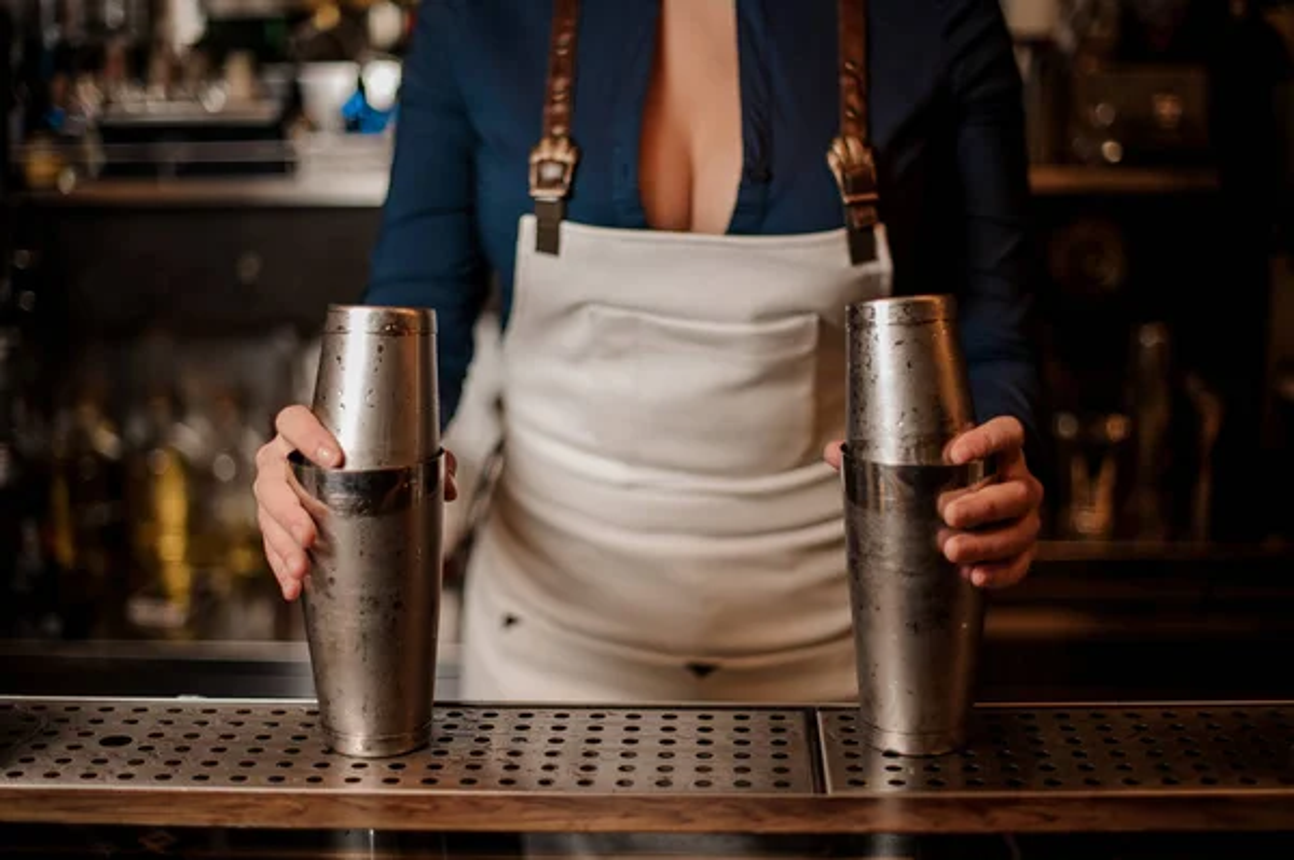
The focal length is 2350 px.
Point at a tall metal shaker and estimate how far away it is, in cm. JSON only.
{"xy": [374, 531], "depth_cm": 149.7}
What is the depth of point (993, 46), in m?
2.008
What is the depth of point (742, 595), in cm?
204.5
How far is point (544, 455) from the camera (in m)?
2.098
